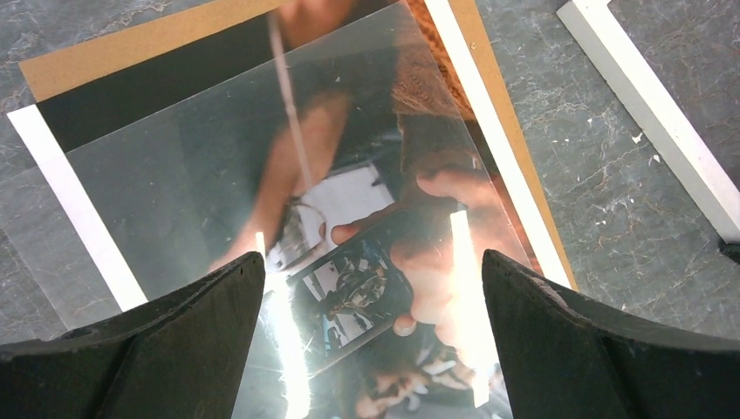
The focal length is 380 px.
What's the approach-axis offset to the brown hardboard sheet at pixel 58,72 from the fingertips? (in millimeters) 143
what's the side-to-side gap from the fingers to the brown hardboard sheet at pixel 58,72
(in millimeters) left 202
